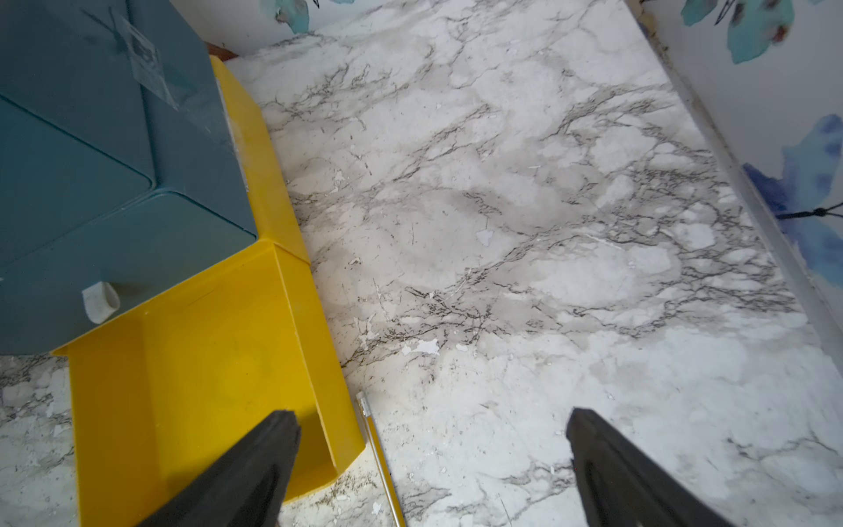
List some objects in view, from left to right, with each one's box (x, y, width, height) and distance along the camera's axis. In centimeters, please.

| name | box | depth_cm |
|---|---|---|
| yellow plastic bin | [56, 61, 308, 466] | 28.0 |
| yellow pencil | [356, 391, 50, 136] | 24.8 |

